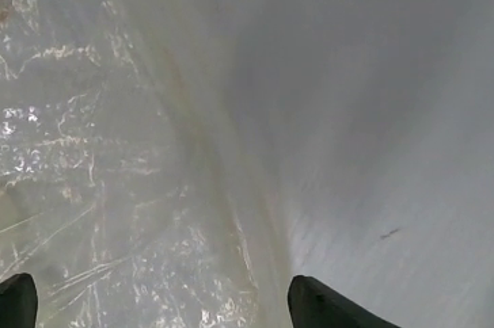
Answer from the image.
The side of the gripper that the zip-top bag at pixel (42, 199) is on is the left.
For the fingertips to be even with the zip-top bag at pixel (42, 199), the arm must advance 6.9 centimeters.
